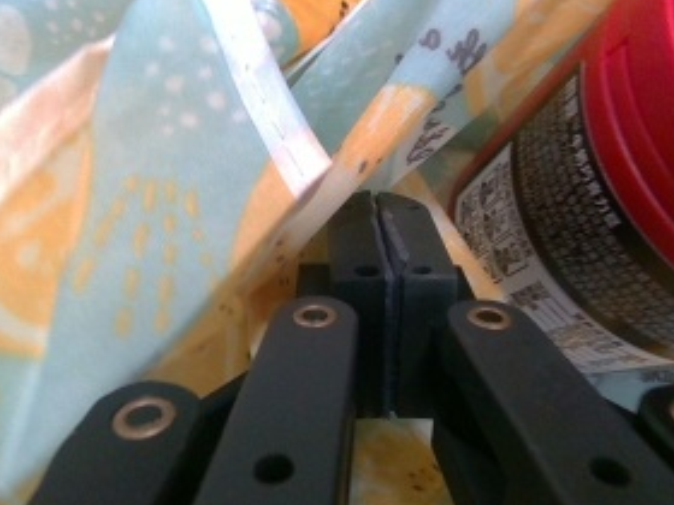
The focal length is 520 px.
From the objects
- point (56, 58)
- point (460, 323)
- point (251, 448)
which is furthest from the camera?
point (56, 58)

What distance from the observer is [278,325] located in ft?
0.246

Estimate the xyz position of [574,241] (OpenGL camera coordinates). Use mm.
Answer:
(37, 2, -82)

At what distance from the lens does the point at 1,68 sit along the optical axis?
94mm

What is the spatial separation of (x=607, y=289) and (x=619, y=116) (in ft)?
0.089

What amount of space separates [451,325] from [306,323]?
0.021m

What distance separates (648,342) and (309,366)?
0.058 m

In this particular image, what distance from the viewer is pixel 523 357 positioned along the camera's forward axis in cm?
6.7

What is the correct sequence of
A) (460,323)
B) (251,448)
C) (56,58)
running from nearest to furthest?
1. (251,448)
2. (460,323)
3. (56,58)

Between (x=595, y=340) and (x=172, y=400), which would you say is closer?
(x=172, y=400)

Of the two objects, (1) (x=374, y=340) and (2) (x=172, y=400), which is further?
(1) (x=374, y=340)

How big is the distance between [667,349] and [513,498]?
45 millimetres

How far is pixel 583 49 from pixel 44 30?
0.093m

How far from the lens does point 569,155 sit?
0.261 feet

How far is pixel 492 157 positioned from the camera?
0.106 metres

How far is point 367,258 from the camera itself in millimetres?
88

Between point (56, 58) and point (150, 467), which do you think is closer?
point (150, 467)

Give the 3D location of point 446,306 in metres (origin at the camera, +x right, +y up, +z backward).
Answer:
(0.017, -0.009, -0.082)

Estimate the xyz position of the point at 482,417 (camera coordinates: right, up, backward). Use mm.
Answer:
(18, -20, -64)

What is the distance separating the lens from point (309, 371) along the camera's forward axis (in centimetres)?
6.5

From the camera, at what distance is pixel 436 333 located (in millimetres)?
82

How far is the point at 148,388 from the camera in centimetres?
6.6

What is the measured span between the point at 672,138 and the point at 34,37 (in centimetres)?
10.4
